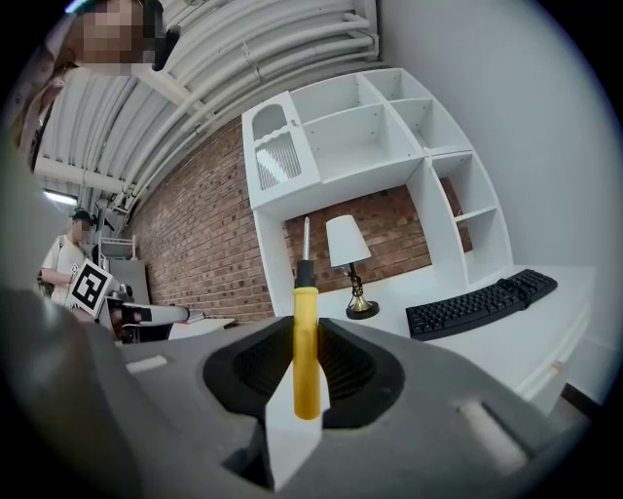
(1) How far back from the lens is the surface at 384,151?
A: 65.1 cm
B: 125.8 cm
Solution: A
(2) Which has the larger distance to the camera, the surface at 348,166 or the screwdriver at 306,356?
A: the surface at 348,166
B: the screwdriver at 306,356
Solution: A
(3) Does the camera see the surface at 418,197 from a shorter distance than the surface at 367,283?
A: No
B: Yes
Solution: B
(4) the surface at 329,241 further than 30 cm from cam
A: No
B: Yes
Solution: B
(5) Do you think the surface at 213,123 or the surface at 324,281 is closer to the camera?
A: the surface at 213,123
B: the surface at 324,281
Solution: B
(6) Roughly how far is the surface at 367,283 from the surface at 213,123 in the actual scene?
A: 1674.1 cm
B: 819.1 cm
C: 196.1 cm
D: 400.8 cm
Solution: C
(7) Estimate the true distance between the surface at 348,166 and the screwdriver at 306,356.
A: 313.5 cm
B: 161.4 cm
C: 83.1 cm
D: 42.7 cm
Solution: C
